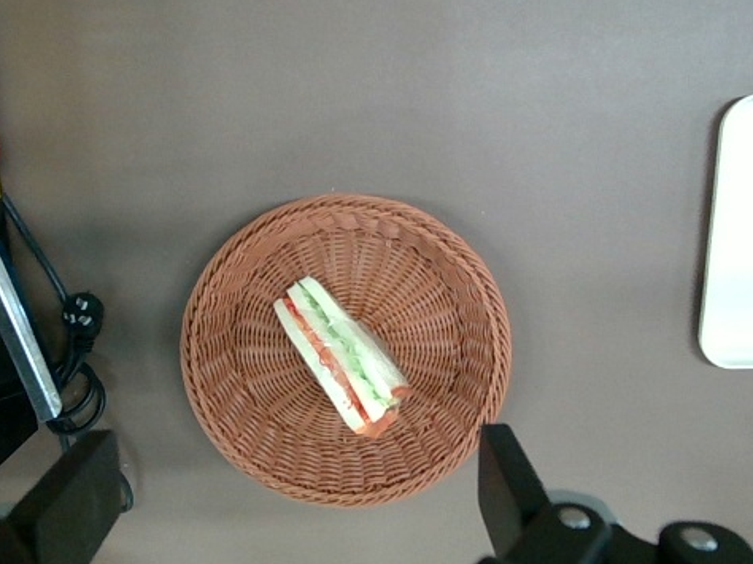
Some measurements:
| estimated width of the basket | 29 cm. |
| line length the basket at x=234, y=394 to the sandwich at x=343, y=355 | 14 cm. |
